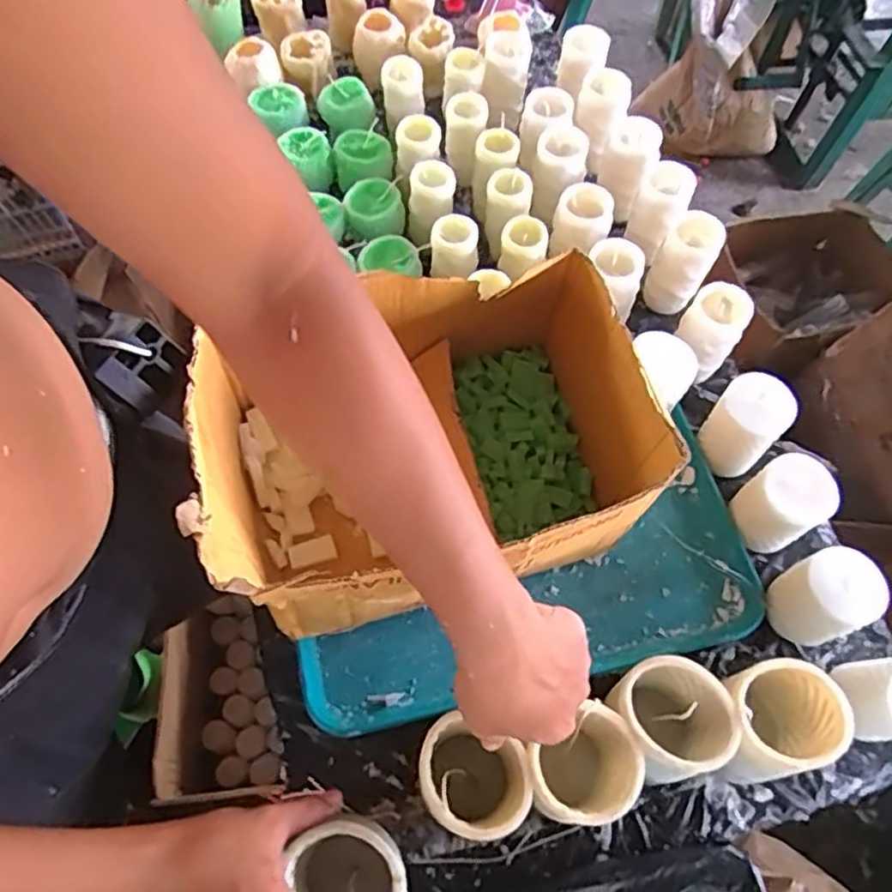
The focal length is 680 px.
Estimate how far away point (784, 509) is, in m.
0.631
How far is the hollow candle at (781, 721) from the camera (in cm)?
57.3
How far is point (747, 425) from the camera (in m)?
0.671
